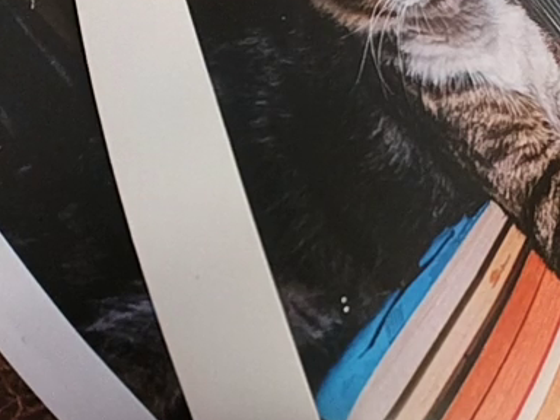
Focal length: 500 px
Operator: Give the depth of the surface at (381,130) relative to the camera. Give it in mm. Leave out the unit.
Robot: 134
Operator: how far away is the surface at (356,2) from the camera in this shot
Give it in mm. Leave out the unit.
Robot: 146
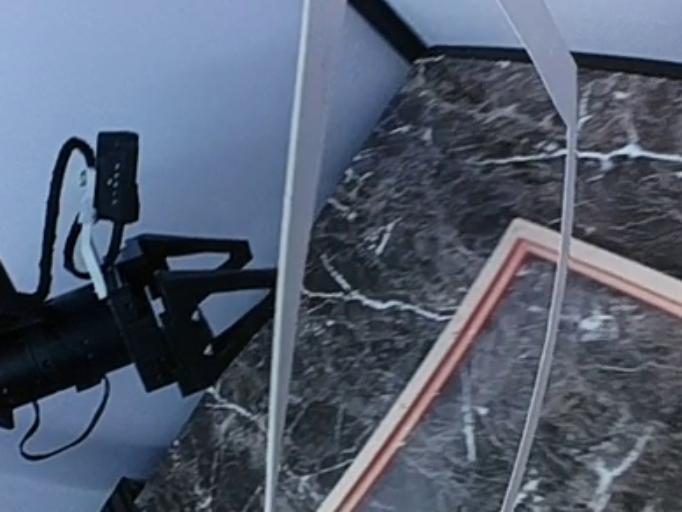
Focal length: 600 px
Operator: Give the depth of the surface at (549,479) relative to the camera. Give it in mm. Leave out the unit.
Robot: 399
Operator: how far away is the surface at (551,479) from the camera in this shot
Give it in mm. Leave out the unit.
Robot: 398
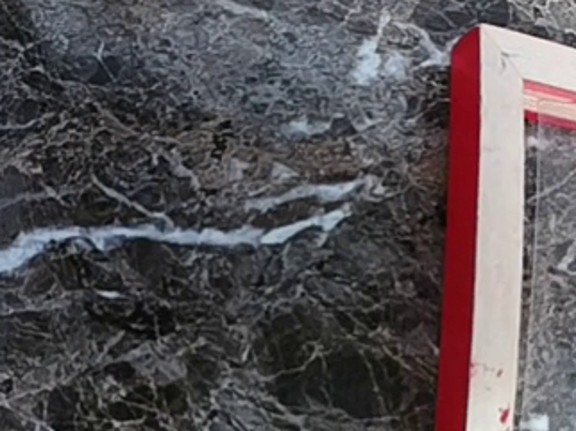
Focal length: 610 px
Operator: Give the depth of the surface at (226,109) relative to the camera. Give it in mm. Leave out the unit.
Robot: 174
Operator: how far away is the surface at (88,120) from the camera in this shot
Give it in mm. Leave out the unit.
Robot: 166
